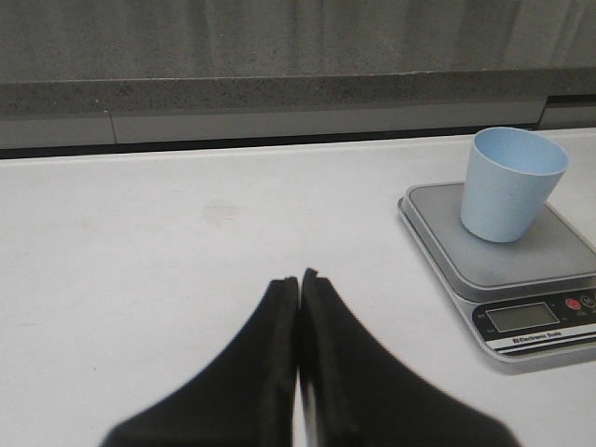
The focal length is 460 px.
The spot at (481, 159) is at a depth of 37.5 cm.
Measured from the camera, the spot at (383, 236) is 47.0 cm away.
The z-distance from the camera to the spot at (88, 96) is 51.8 cm.
